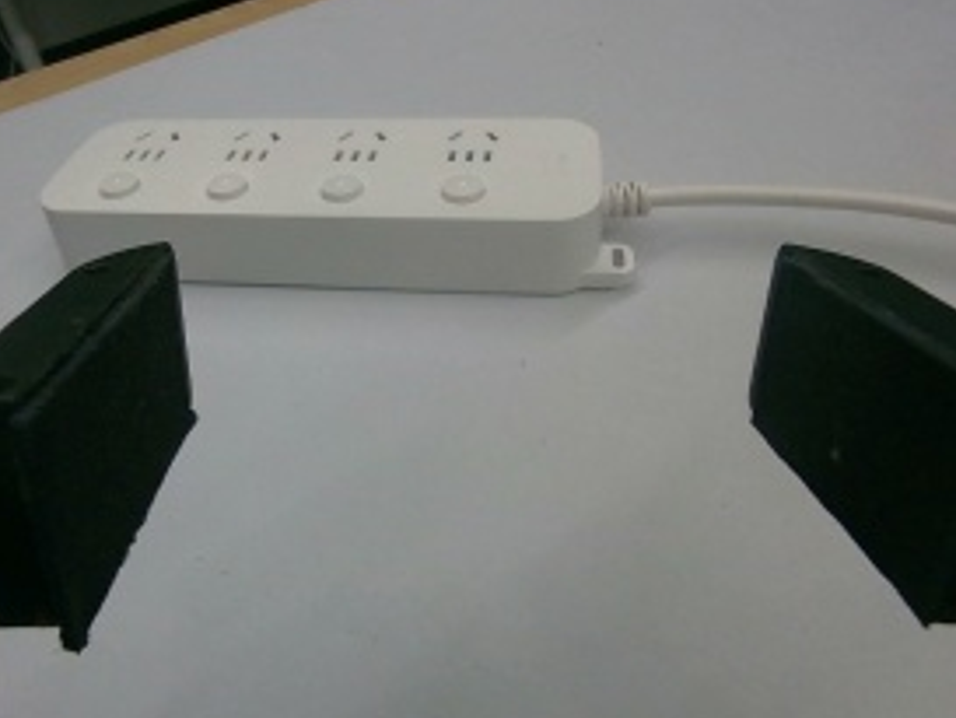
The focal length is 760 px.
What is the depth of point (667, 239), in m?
0.275
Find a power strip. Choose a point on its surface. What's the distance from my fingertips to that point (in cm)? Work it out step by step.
Where the fingertips would meet: at (489, 366), depth ≈ 11.2 cm
Power strip: at (397, 204), depth ≈ 25.3 cm
Ahead = object depth - fingertip depth = 25.3 - 11.2 = 14.1 cm
Right of the fingertips ≈ -1.7 cm
Down from the fingertips ≈ -4.5 cm
Distance = sqrt(ahead^2 + right^2 + down^2) = sqrt(14.1^2 + (-1.7)^2 + (-4.5)^2) = 14.9 cm
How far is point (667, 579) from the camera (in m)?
0.176
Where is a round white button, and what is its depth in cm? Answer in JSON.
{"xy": [463, 190], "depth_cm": 25.2}
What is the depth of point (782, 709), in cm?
15.3
